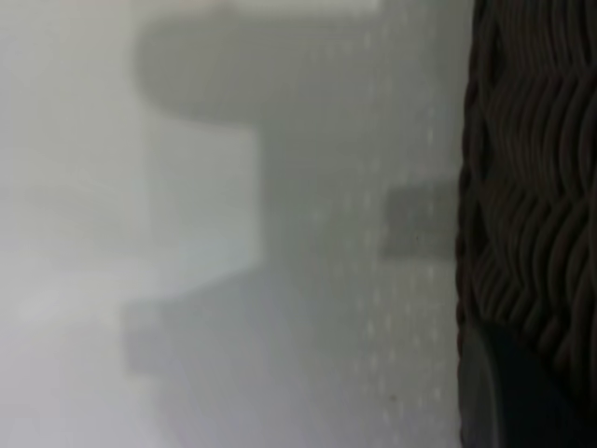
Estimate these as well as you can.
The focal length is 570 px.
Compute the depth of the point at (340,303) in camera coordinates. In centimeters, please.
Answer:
18.3 cm
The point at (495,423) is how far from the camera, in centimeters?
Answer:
8.8 cm
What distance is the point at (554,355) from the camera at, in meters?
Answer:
0.108 m
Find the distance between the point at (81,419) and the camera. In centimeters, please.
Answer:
18.0 cm
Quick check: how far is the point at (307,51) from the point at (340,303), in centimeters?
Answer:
7.8 cm
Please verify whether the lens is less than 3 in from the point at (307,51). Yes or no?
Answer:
no
